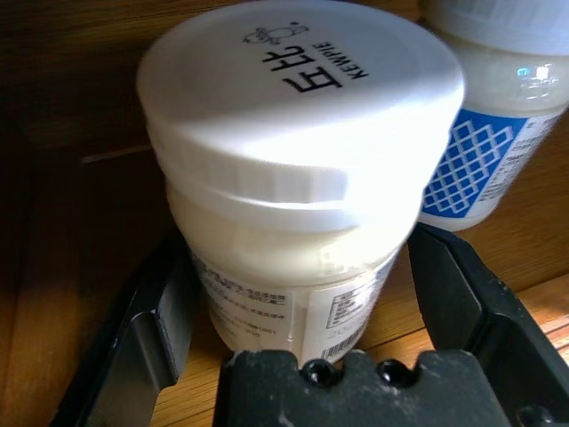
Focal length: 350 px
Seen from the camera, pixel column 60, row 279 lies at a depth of 5.2 inches.
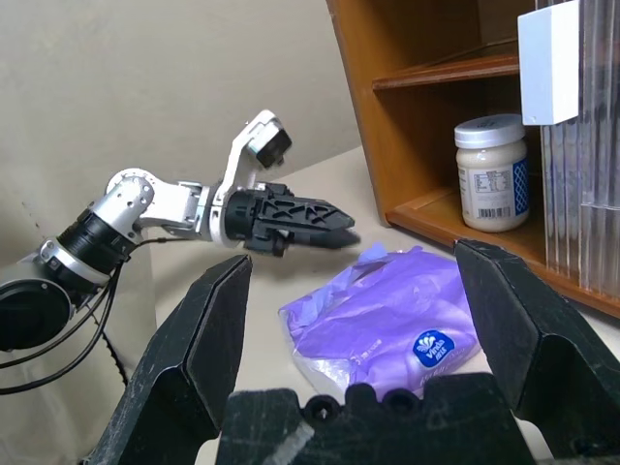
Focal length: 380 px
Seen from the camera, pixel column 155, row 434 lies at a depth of 2.5 inches.
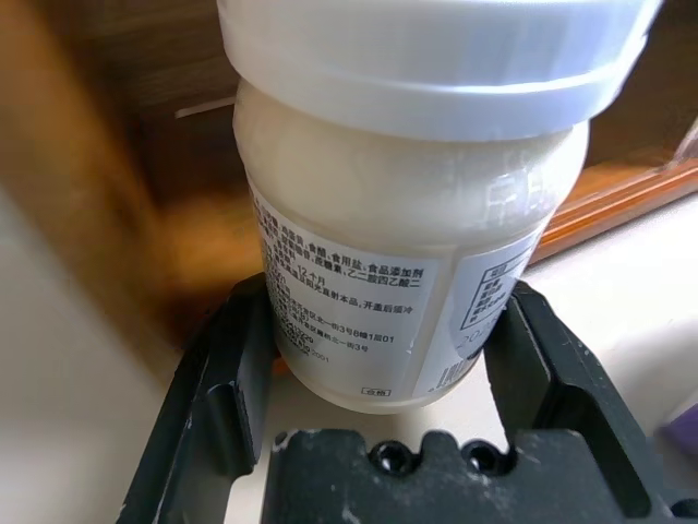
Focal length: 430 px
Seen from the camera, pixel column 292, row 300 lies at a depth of 3.0 inches.
